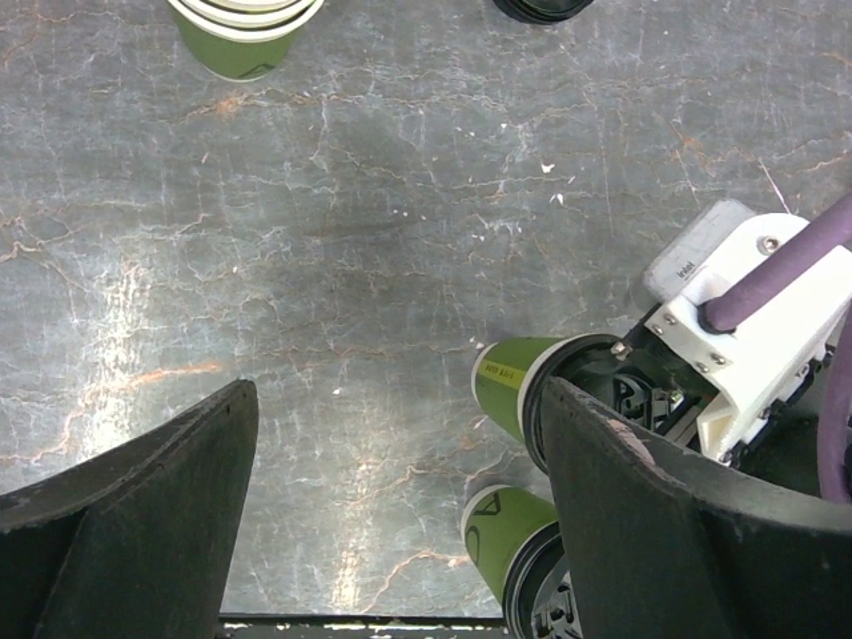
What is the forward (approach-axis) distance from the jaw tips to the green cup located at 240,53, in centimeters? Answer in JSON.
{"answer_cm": 21.9}
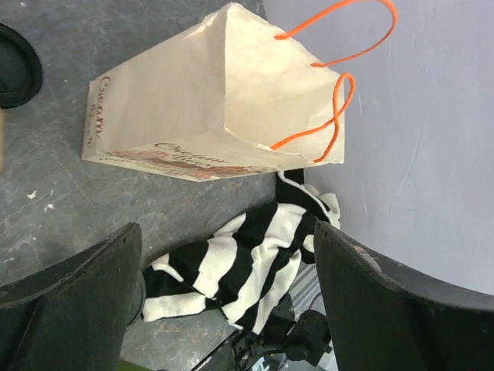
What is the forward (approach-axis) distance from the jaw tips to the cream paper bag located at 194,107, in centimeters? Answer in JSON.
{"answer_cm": 15.9}
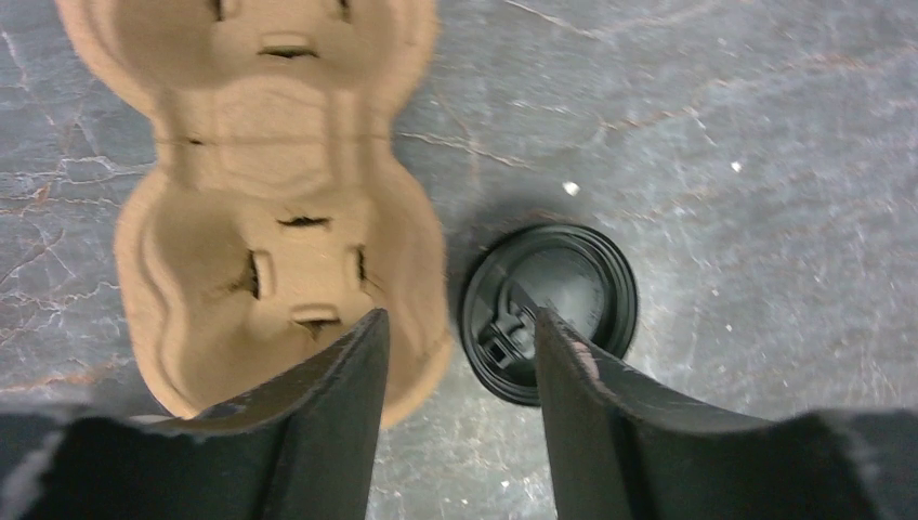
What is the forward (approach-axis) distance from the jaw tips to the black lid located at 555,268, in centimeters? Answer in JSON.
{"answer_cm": 6.7}
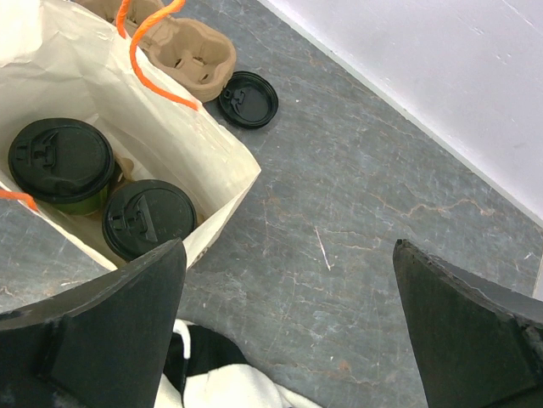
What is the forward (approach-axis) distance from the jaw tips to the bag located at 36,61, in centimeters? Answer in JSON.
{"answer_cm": 19.5}
